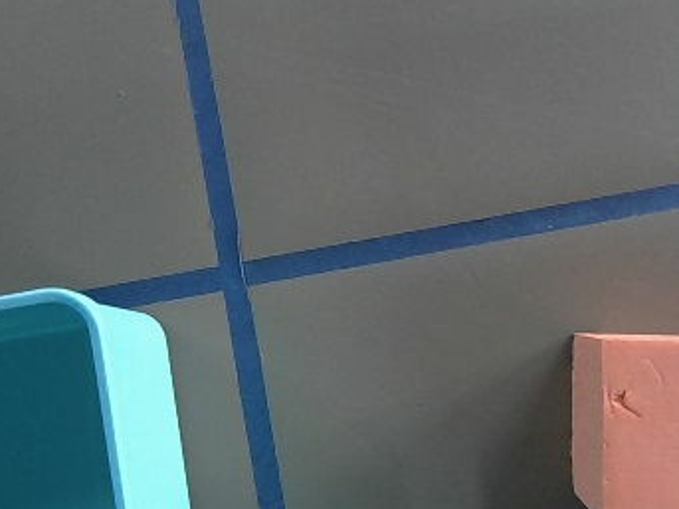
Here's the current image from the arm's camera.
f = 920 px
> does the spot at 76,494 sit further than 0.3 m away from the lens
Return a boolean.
True
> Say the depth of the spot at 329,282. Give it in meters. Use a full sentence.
The range from the camera to the spot at 329,282 is 0.362 m.
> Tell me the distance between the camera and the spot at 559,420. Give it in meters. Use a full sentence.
The spot at 559,420 has a depth from the camera of 0.355 m.
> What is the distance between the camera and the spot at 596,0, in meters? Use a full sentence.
The spot at 596,0 appears at a camera distance of 0.359 m.
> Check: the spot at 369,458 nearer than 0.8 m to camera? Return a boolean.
True
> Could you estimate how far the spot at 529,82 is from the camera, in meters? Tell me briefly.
The spot at 529,82 sits 0.360 m from the camera.
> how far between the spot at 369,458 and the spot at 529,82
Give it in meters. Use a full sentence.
In the real scene, the spot at 369,458 and the spot at 529,82 are separated by 0.161 m, point to point.
